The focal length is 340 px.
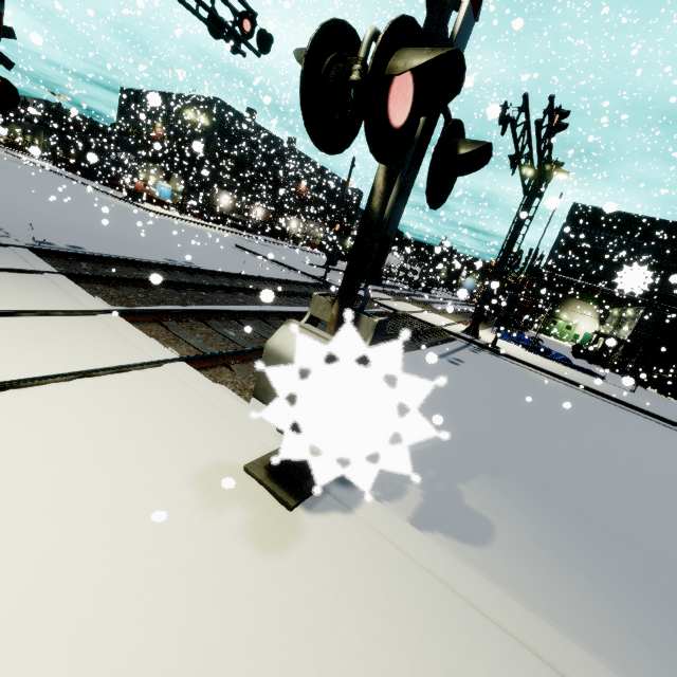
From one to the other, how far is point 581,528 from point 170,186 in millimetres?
57941

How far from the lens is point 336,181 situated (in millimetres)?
69188

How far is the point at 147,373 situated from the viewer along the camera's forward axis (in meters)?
4.71

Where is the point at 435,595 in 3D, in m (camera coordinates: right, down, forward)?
(0.82, 2.16, 2.85)

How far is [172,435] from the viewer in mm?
3695

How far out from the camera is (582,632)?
3270 mm

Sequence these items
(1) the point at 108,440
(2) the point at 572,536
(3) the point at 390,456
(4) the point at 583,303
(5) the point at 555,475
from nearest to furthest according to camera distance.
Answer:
(3) the point at 390,456
(1) the point at 108,440
(2) the point at 572,536
(5) the point at 555,475
(4) the point at 583,303

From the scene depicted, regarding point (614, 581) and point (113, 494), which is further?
point (614, 581)

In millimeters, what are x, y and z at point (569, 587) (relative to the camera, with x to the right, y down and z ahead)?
(2577, 2777, 3773)

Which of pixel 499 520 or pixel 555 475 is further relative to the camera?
pixel 555 475

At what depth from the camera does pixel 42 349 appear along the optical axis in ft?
14.6

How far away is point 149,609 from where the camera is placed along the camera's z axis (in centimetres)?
212

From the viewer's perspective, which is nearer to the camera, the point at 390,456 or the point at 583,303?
the point at 390,456

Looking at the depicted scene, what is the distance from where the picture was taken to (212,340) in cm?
708

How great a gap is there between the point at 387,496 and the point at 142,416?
3083 mm

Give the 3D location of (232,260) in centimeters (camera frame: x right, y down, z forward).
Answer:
(-604, -441, 1922)

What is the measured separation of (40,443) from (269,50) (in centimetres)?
1426

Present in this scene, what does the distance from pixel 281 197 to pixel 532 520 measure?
6205 centimetres

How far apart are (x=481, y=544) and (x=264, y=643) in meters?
2.88

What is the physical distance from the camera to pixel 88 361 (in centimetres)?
453

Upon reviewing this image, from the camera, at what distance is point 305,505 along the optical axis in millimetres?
3328

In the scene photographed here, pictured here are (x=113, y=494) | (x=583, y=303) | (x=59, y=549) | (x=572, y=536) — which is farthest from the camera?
(x=583, y=303)

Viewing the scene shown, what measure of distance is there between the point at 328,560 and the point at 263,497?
83 cm
